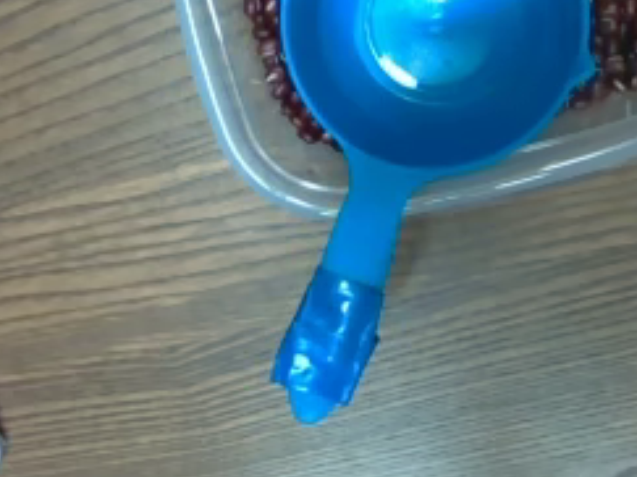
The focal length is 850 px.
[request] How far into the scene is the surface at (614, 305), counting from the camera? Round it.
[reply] 34cm
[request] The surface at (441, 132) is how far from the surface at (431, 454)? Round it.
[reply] 16cm
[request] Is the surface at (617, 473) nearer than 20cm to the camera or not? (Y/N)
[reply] N
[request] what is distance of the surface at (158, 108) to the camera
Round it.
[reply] 33cm
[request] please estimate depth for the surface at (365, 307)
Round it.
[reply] 26cm
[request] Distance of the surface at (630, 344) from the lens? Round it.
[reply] 34cm
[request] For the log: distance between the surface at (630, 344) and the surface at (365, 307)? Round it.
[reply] 14cm
